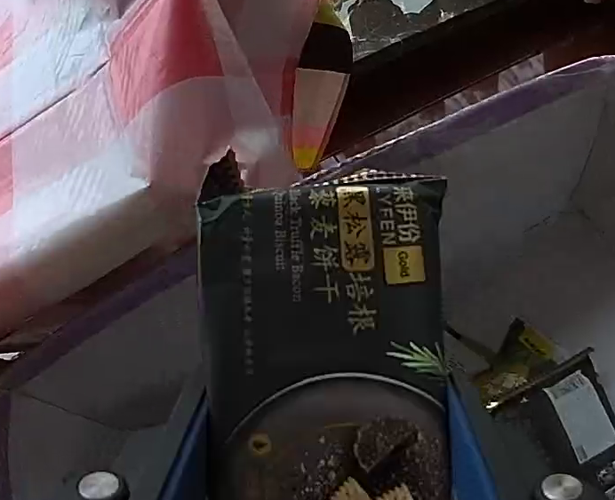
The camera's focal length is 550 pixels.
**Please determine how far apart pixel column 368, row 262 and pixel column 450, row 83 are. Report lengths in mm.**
I get 966 millimetres.

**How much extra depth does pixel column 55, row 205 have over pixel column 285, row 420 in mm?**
Pixel column 55, row 205 is farther by 76 millimetres.

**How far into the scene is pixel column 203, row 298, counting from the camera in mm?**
About 116 millimetres.

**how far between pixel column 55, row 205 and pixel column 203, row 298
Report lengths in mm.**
~99 millimetres

